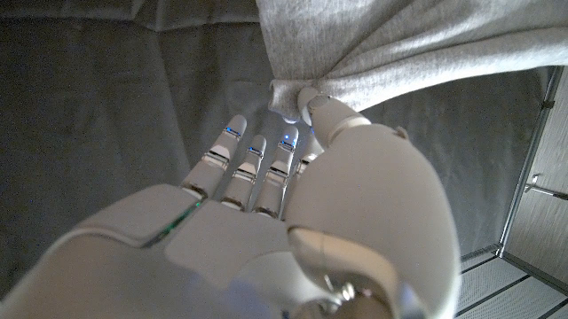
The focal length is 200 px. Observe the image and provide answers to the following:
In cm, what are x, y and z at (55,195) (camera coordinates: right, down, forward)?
(-41.0, 5.2, 35.8)

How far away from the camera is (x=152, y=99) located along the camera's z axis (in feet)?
1.15

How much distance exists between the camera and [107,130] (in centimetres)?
34.7

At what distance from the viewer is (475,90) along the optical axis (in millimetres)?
598

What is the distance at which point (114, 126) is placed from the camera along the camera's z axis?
347 mm

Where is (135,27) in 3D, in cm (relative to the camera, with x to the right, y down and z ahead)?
(-23.6, -20.5, 31.9)

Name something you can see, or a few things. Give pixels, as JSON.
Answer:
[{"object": "shorts", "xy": [293, 93]}]

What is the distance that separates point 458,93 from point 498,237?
0.68 meters

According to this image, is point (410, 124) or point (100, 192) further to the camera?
point (410, 124)

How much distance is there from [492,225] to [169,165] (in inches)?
46.21

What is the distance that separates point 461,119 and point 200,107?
752 mm

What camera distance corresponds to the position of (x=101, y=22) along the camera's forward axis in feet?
1.01

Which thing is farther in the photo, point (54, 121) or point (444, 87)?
point (444, 87)

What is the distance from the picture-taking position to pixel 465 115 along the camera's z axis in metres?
0.61

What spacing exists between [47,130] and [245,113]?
326mm

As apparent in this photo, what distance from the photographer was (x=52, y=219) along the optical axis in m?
0.37

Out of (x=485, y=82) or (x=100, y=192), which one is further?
(x=485, y=82)

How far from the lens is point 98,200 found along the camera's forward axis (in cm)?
37.9
